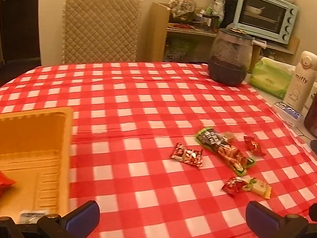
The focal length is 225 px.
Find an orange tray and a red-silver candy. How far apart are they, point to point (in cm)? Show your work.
Orange tray: pixel (64, 144), depth ≈ 26.3 cm
Red-silver candy: pixel (187, 155), depth ≈ 36.7 cm
Offset across the image ≈ 16.3 cm
Depth offset = 36.7 − 26.3 = 10.4 cm
Distance = √(offset across the image² + depth offset²) = √(16.3² + 10.4²) = 19.3 cm
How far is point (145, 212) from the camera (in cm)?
28.4
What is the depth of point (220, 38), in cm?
58.6
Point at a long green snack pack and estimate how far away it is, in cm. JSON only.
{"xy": [224, 150], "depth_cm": 37.7}
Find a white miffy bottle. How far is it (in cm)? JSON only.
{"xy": [301, 81], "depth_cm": 53.3}
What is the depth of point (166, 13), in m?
0.959
